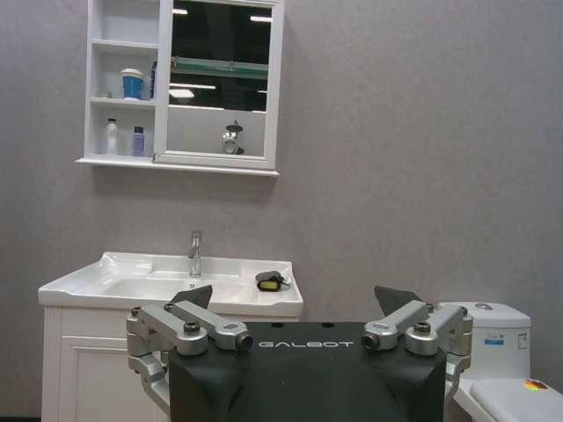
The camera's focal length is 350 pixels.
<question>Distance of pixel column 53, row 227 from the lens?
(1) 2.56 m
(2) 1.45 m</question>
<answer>2</answer>
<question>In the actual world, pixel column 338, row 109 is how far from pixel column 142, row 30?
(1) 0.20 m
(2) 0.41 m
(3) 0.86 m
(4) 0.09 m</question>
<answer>3</answer>
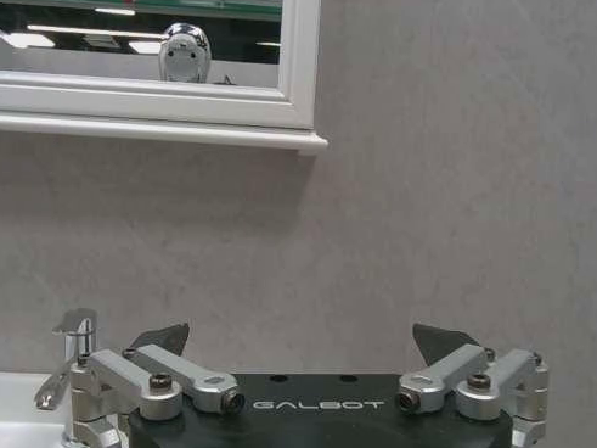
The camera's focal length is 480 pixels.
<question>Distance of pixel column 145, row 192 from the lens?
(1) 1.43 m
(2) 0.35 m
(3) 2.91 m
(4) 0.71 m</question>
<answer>4</answer>
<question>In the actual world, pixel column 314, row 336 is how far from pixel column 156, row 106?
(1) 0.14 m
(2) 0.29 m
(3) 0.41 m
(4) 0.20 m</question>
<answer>3</answer>
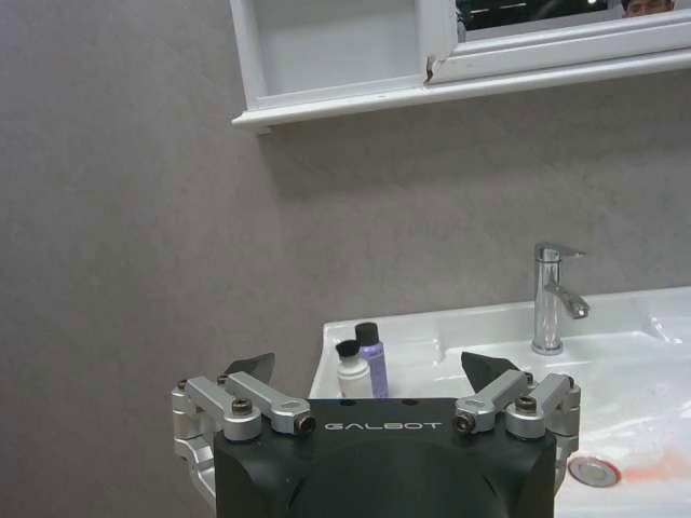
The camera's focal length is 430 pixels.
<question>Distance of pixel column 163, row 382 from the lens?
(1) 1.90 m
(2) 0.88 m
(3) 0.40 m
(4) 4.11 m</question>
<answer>2</answer>
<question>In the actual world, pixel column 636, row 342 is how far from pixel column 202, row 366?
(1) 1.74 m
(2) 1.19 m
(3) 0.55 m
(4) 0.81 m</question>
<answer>4</answer>
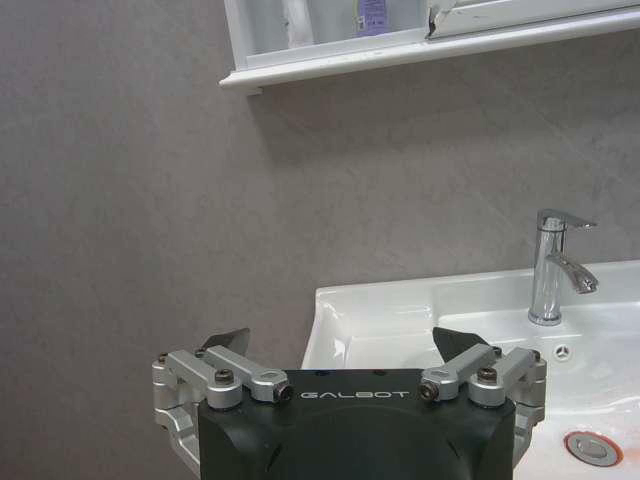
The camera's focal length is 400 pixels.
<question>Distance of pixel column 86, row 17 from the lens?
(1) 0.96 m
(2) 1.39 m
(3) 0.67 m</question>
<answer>3</answer>
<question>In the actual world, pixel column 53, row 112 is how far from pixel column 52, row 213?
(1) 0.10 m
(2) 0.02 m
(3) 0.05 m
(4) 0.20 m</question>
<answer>4</answer>
